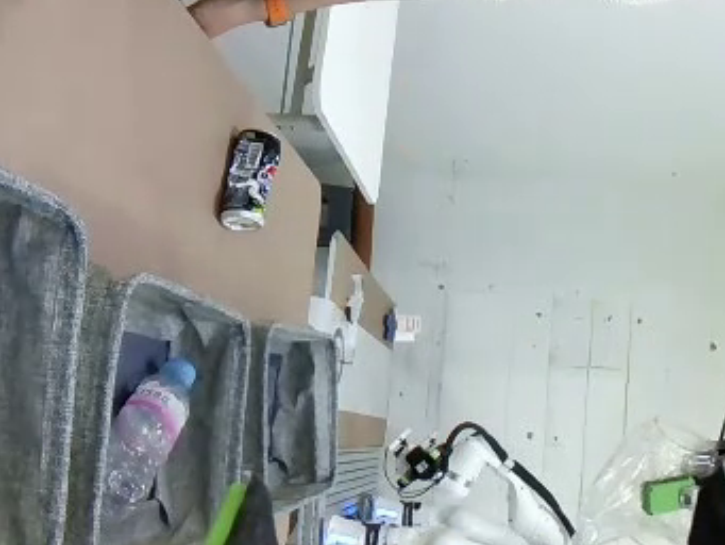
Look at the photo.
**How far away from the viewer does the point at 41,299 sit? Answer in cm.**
43.4 centimetres, roughly.

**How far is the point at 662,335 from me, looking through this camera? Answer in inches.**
142.2 inches from the camera.

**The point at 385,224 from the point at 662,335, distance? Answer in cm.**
Close to 151.8 centimetres.

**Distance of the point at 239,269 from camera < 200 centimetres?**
yep

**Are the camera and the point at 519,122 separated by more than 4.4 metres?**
nope

